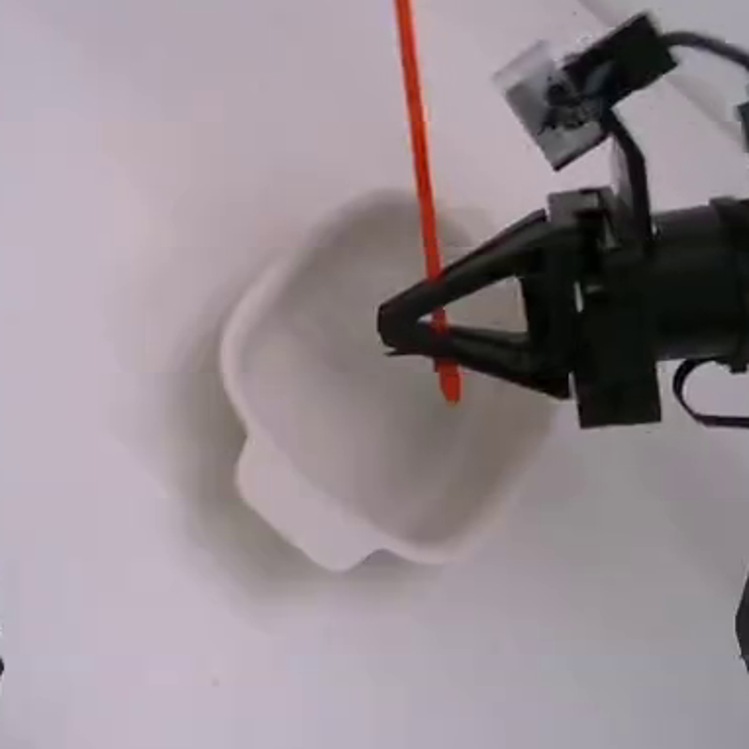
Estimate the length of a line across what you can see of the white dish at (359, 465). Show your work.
Actual size ≈ 14.6 cm
Edge pixels: (273, 264), (463, 550)
Apparent size = √((463 - 273)² + (550 - 264)²) = 343 px
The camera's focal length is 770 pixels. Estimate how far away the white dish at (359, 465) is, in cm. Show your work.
Depth = focal length × actual size / apparent size = 770 × 14.6 / 343 = 32.8 cm
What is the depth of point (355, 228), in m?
0.396
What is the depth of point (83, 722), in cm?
24.6
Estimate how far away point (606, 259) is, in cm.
26.4
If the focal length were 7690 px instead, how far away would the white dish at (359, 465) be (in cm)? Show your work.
Depth = focal length × actual size / apparent size = 7690 × 14.6 / 343 = 327.3 cm
